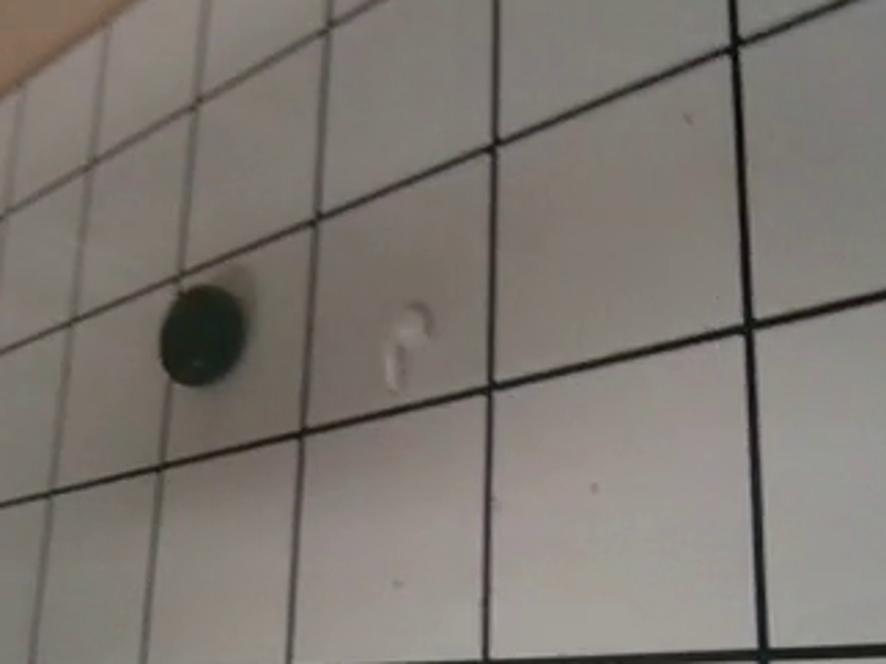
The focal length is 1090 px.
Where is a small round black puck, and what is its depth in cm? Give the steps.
Pixel: (207, 319)
Edges: (202, 286), (202, 385)
Apparent size = 385 - 286 = 99 px
True size: about 4.7 cm
Depth = focal length * true size / apparent size = 1090 * 4.7 / 99 = 51.7 cm
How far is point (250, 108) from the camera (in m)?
0.540
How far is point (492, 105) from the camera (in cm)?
42.8
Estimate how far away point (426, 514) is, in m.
0.406
